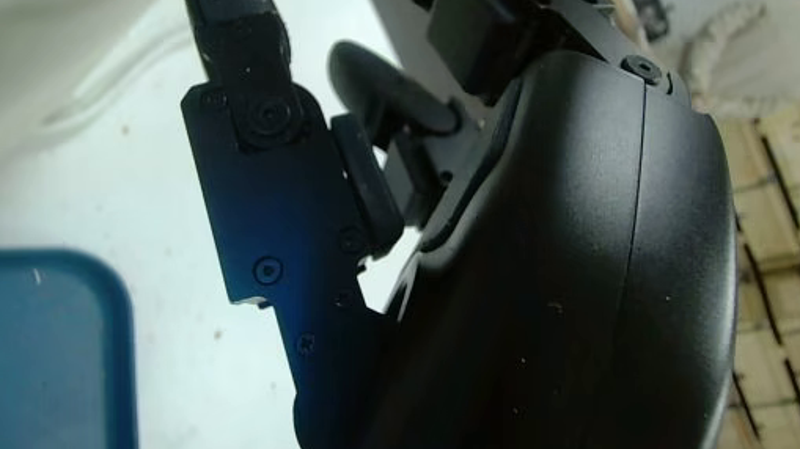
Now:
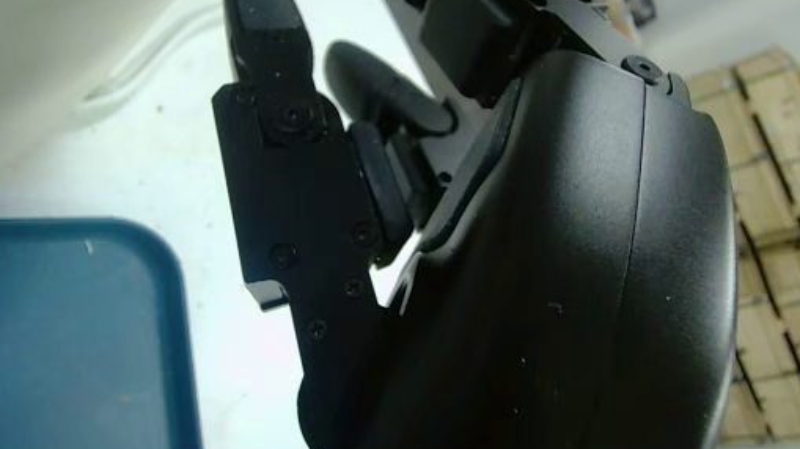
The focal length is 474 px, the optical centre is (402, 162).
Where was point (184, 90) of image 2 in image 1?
[154, 110]
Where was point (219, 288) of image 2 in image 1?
[173, 317]
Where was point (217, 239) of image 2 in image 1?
[178, 266]
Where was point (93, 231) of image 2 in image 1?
[43, 260]
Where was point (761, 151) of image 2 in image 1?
[768, 174]
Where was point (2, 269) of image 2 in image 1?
out of view
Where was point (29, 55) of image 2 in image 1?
out of view
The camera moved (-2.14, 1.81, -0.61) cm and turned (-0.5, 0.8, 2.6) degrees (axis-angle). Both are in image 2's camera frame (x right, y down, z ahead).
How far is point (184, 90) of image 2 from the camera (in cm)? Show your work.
Match in image 1: (154, 110)
Lens distortion: small
Corrected for the turn = (154, 110) rotated by (0.5, -0.8, -2.6) degrees = (143, 117)
Parallax in x = 143 - 184 = -41 px
Pixels from centre = 143 - 402 = -259 px
Depth = (focal length × move right - pixels from centre × move ahead) / parallax = (474 × (-2.14) - (-259) × (-0.61)) / (-41) = (-1014.36 - 157.99) / (-41) = -1172.35 / (-41) = 28.6 cm
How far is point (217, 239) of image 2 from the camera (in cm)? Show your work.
Match in image 1: (178, 266)
Lens distortion: small
Corrected for the turn = (178, 266) rotated by (0.5, -0.8, -2.6) degrees = (175, 273)
Parallax in x = 175 - 217 = -42 px
Pixels from centre = 175 - 402 = -227 px
Depth = (focal length × move right - pixels from centre × move ahead) / parallax = (474 × (-2.14) - (-227) × (-0.61)) / (-42) = (-1014.36 - 138.47) / (-42) = -1152.83 / (-42) = 27.4 cm
